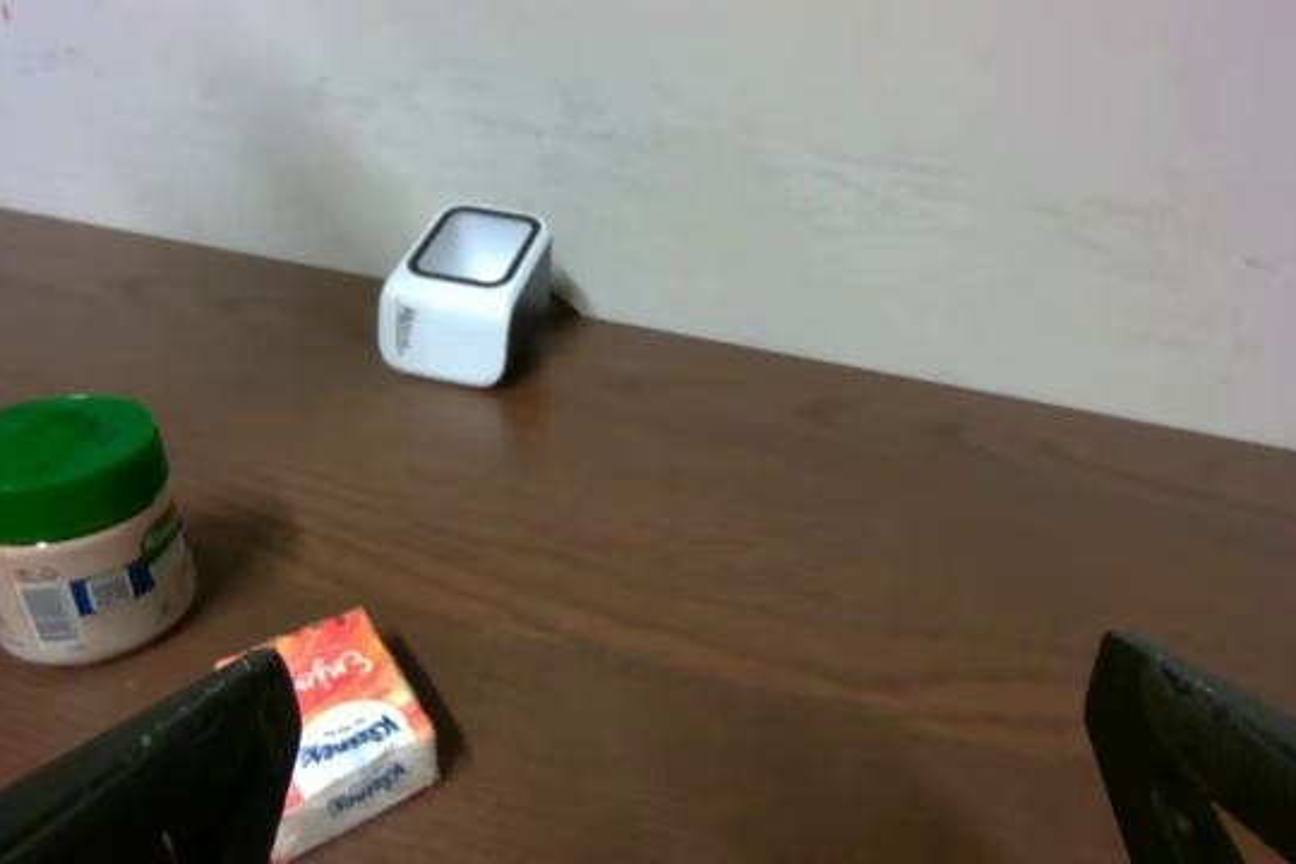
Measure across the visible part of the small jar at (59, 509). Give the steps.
Real size ≈ 9.8 cm
Opposite edges: (31, 400), (99, 658)
Size in pixels = √((99 - 31)² + (658 - 400)²) = 267 px
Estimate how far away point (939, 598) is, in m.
0.377
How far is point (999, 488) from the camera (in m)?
0.475
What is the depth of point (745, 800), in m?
0.271
